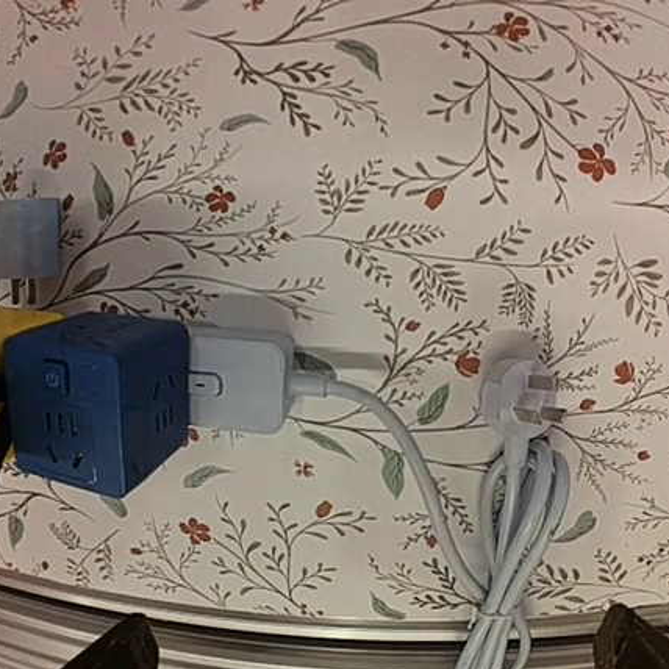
**Question:** Does nudging the white adapter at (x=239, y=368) toward the left edge of the picture mean closing in on the plug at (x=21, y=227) sideways?
**Answer:** yes

**Question:** To slide the plug until it touches the white adapter, which way, left or right, must the plug be pushed as seen in the image?
**Answer:** right

